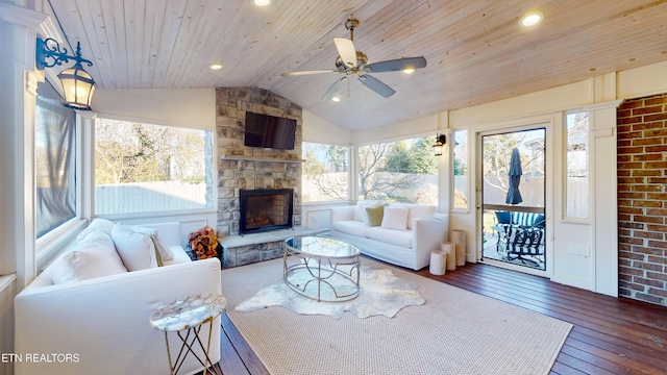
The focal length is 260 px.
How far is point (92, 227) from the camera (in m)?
2.533
